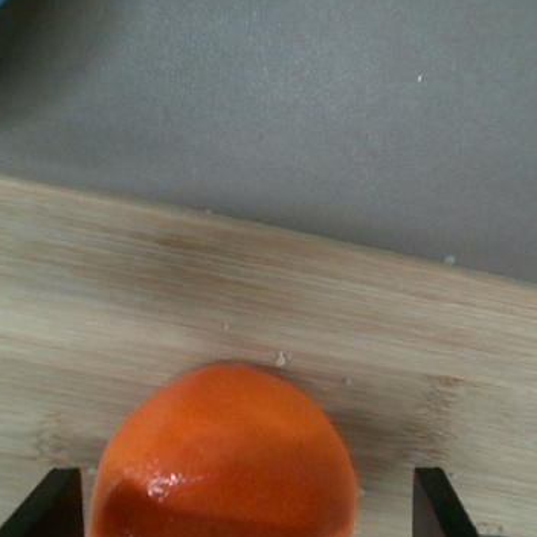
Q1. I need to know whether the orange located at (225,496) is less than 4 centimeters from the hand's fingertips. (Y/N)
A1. Y

